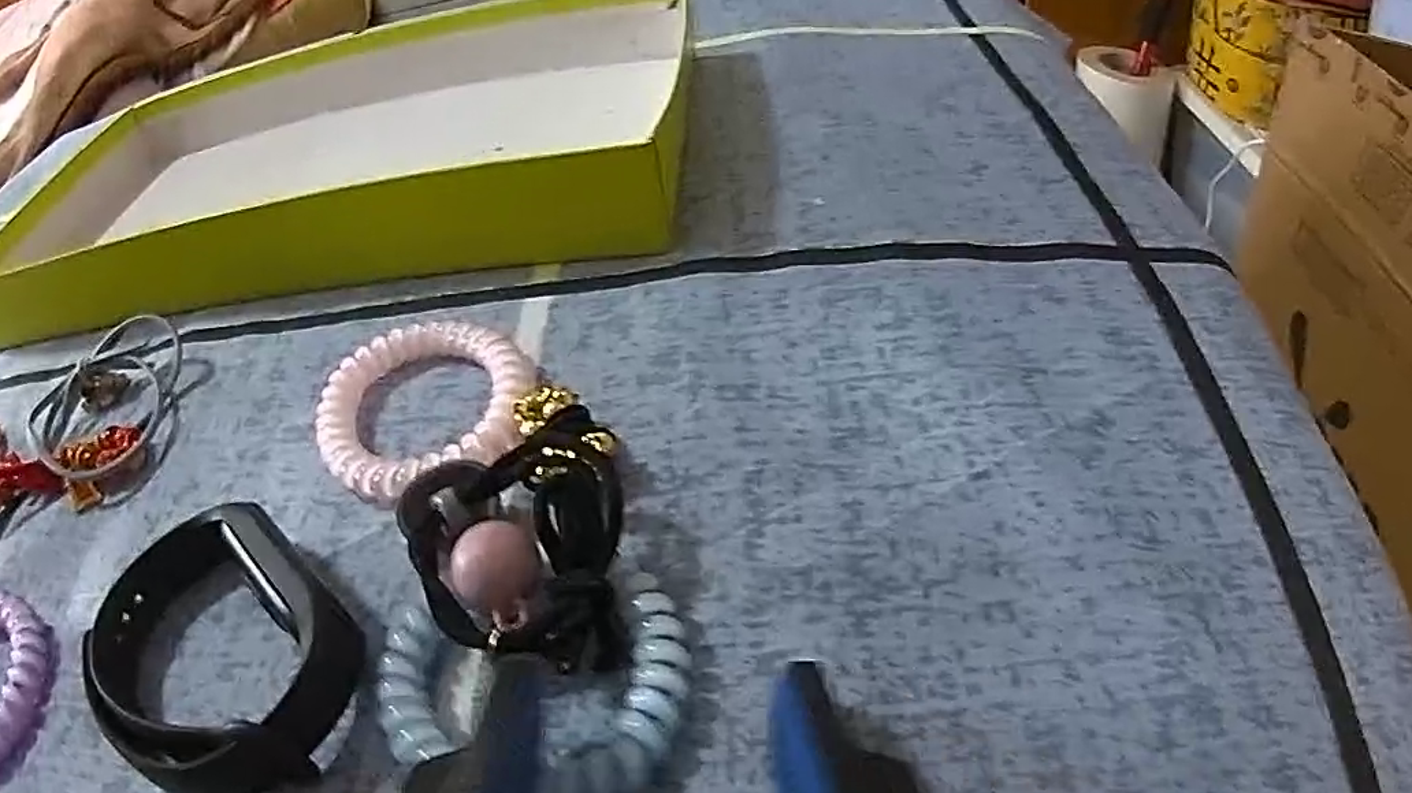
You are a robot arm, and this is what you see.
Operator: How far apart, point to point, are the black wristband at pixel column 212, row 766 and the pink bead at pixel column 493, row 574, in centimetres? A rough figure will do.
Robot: 6 cm
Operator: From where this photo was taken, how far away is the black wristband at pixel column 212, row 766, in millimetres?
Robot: 117 mm
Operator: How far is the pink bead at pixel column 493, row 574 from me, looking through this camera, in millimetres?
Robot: 133 mm
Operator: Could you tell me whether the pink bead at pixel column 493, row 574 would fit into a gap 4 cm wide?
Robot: yes
